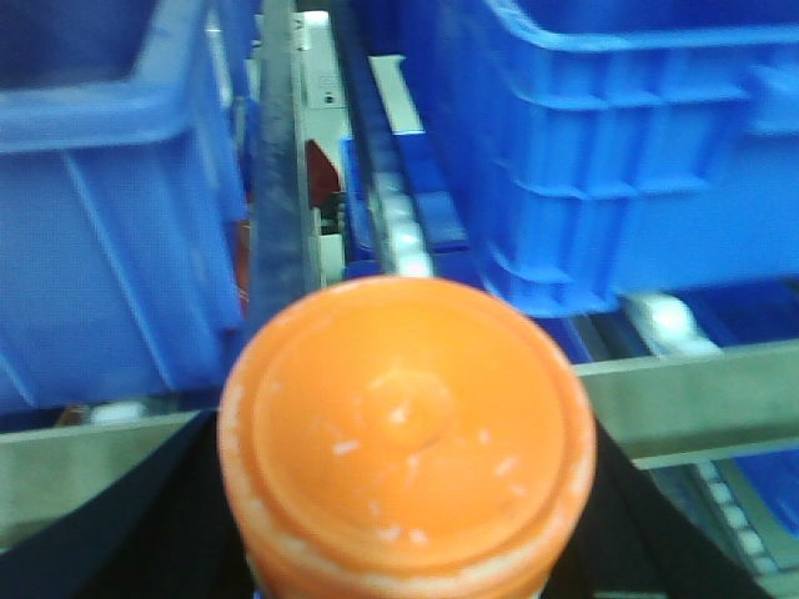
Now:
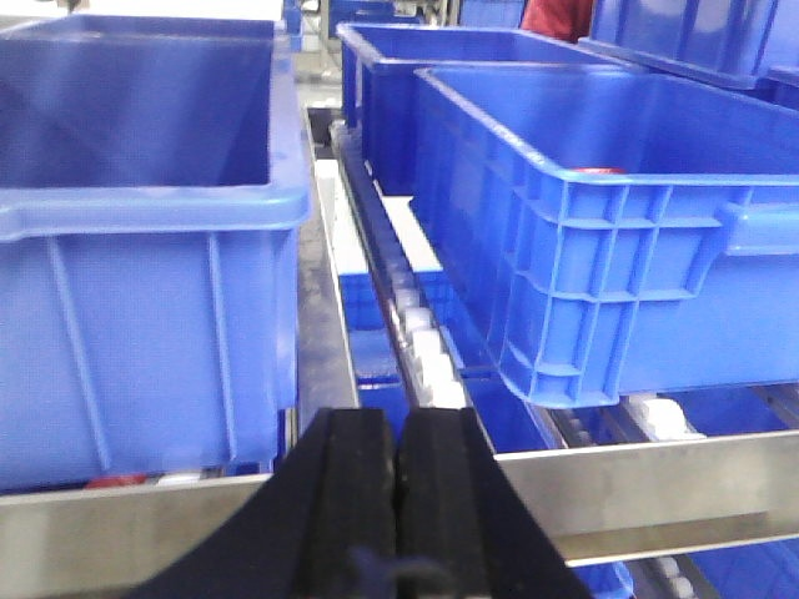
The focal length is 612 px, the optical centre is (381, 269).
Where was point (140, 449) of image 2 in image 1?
[66, 382]
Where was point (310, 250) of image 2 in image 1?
[276, 130]
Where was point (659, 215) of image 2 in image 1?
[664, 87]
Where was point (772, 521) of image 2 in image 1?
[782, 428]
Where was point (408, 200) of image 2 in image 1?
[399, 60]
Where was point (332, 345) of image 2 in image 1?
[290, 248]
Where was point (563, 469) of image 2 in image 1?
hidden
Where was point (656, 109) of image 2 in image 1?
out of view
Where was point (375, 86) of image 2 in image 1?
out of view
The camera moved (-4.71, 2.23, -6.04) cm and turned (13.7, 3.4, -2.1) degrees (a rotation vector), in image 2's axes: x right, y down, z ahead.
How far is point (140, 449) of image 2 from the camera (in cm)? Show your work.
Same point in image 1: (66, 382)
Lens distortion: small
With the camera's turn undone = (66, 382) rotated by (-13.7, -3.4, 2.1) degrees = (-16, 537)
Shift in x = -16 - 140 = -156 px
Pixels from centre = -16 - 381 = -397 px
Depth = (focal length * move right - pixels from centre * move ahead) / shift = (612 * (-4.71) - (-397) * (-6.04)) / (-156) = (-2882.52 - 2397.88) / (-156) = -5280.4 / (-156) = 33.8 cm
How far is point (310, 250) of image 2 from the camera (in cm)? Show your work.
Same point in image 1: (276, 130)
Lens distortion: small
With the camera's turn undone = (276, 130) rotated by (-13.7, -3.4, 2.1) degrees = (244, 274)
Shift in x = 244 - 310 = -66 px
Pixels from centre = 244 - 381 = -137 px
Depth = (focal length * move right - pixels from centre * move ahead) / shift = (612 * (-4.71) - (-137) * (-6.04)) / (-66) = (-2882.52 - 827.48) / (-66) = -3710 / (-66) = 56.2 cm
